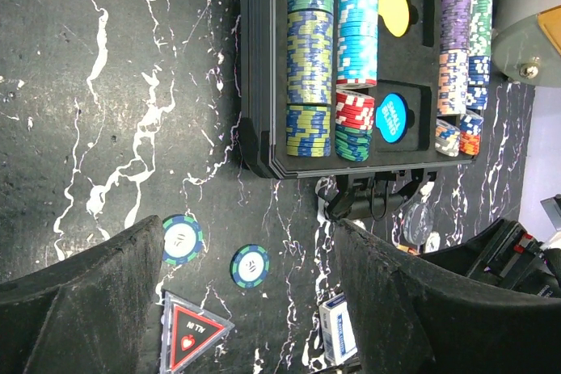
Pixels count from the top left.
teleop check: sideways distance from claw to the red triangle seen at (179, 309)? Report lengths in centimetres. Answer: 5.6 cm to the left
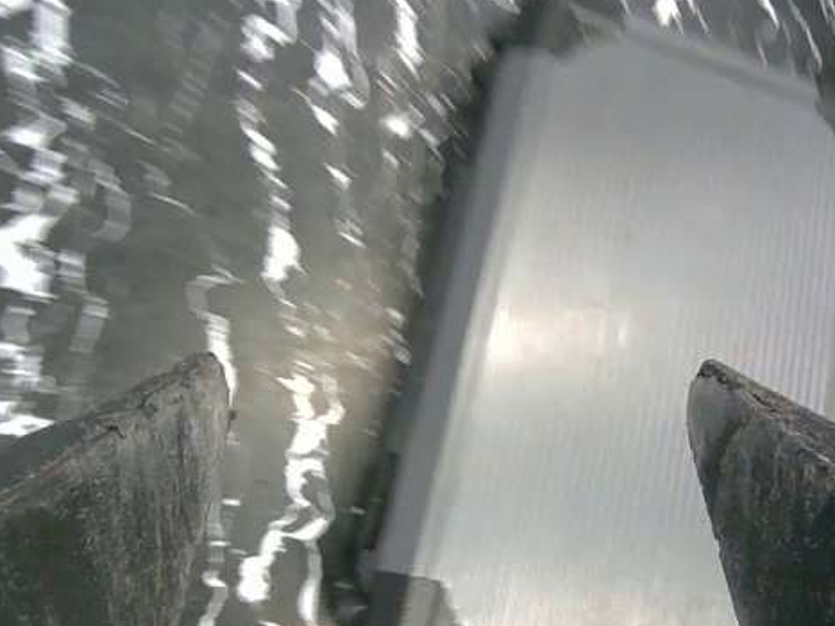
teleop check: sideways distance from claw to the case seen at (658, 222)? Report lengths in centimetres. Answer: 9.0 cm to the right
